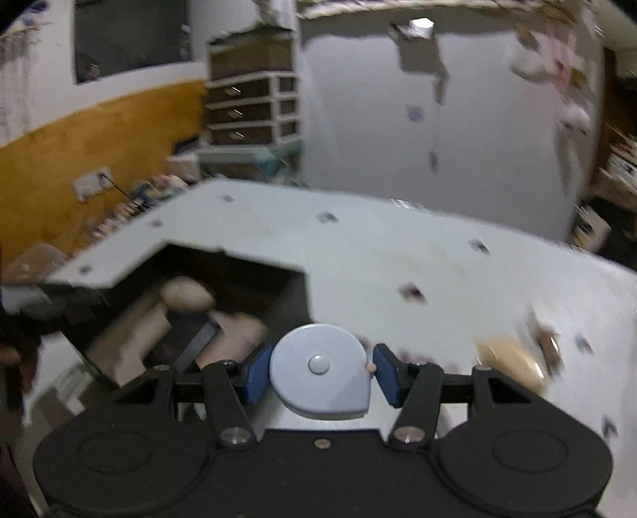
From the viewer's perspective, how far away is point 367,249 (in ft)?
1.37

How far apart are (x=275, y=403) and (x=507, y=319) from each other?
265 mm

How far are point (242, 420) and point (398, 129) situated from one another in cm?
109.4

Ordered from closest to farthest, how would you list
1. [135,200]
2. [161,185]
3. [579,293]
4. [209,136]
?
[579,293] → [135,200] → [161,185] → [209,136]

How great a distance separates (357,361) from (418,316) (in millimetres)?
207

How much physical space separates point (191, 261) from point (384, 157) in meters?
0.92

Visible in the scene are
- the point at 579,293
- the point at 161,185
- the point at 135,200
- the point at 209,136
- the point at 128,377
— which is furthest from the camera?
the point at 209,136

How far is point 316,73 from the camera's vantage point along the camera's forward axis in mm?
955

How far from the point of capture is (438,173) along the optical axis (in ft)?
3.20

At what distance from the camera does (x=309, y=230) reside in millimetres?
470

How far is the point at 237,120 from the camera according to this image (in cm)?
97.4

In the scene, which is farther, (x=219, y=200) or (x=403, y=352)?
(x=219, y=200)

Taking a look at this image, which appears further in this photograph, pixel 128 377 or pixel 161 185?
pixel 161 185

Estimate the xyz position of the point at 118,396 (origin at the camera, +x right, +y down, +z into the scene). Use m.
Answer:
(-0.059, 0.034, 0.065)

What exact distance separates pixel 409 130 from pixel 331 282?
2.744ft

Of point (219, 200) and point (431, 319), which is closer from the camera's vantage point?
point (431, 319)

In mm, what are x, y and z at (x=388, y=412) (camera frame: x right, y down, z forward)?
(52, 110, 220)

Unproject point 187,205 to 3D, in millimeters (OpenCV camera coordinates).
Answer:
(-304, -159, 593)

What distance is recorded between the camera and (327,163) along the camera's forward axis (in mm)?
1160

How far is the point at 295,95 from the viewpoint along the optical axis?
1.00 meters

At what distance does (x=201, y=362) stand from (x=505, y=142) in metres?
1.05

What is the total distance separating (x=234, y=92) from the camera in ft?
2.97

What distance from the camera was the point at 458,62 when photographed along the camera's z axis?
710 millimetres
